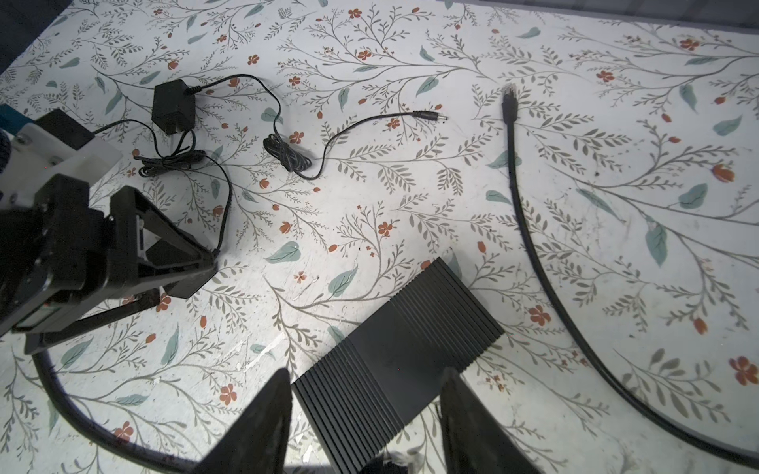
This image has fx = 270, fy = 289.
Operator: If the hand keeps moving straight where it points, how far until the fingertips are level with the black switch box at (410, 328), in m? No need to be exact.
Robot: 0.08
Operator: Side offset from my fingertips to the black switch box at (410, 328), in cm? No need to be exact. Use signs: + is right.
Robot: 3
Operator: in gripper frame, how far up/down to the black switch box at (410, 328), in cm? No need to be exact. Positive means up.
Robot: -6
